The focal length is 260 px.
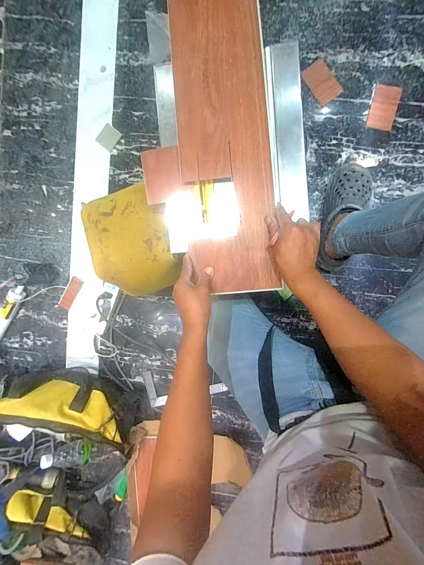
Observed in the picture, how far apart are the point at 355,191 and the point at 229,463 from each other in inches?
33.16

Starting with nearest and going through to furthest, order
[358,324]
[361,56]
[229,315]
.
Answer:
[358,324] < [229,315] < [361,56]

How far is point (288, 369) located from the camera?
515 mm

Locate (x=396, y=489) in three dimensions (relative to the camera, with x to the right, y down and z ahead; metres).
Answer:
(0.166, 0.186, 0.234)

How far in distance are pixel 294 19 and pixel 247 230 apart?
26.79 inches

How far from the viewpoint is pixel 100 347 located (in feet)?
2.751

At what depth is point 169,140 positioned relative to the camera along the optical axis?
52.7cm

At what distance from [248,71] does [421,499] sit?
66.5 centimetres

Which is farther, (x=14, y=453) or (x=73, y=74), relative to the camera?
(x=73, y=74)

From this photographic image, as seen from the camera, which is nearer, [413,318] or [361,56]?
[413,318]

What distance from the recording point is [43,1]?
775 millimetres

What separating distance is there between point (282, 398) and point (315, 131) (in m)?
0.717

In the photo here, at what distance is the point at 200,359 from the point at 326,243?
0.482 meters

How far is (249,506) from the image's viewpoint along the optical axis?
0.280 metres

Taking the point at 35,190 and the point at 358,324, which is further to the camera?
the point at 35,190

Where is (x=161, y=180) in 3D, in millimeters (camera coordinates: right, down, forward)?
(-105, -212, 539)

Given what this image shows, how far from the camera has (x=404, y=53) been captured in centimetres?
69.3

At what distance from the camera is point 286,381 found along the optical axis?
0.512 metres

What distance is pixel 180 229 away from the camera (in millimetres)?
553

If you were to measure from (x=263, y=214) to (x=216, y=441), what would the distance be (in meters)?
0.686

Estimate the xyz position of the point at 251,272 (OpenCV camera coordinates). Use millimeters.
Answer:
(80, -20, 519)

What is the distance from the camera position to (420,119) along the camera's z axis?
27.54 inches

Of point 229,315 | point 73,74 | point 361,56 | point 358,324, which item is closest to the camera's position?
point 358,324
